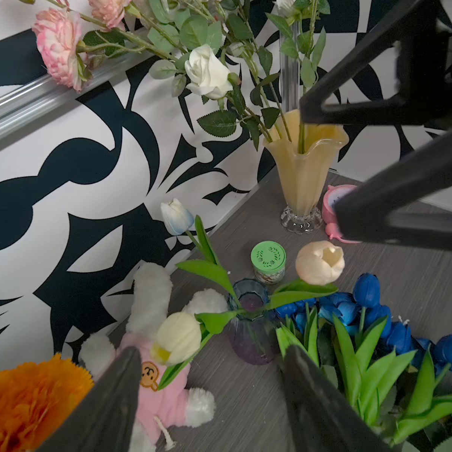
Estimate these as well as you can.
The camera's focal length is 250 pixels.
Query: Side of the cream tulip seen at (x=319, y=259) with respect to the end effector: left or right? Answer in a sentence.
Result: In this image, the cream tulip seen at (x=319, y=259) sits on the gripper's right.
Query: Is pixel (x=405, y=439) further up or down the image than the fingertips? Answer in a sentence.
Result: In the image, pixel (x=405, y=439) appears further down.
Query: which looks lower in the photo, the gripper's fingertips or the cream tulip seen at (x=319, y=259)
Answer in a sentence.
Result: The gripper's fingertips are lower in the photo.
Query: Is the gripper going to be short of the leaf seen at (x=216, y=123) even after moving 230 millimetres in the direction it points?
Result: yes
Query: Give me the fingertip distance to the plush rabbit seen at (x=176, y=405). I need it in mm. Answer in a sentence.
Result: The gap from the gripper tips to the plush rabbit seen at (x=176, y=405) is around 344 millimetres.
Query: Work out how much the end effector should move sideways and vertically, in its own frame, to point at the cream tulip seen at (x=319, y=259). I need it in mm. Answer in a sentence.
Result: To line the gripper up with the cream tulip seen at (x=319, y=259) in its own frame, it should move 86 millimetres to the right and 26 millimetres down.
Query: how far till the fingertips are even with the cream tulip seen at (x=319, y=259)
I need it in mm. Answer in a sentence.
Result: The along-axis distance from the fingertips to the cream tulip seen at (x=319, y=259) works out to 97 millimetres.
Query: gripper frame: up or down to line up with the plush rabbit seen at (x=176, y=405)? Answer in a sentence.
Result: In the gripper frame, the vertical direction toward the plush rabbit seen at (x=176, y=405) is down.
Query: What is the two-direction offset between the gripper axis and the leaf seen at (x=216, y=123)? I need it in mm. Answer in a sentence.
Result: The alignment correction needed for the leaf seen at (x=216, y=123) in the gripper's own frame is 13 millimetres to the right and 40 millimetres up.
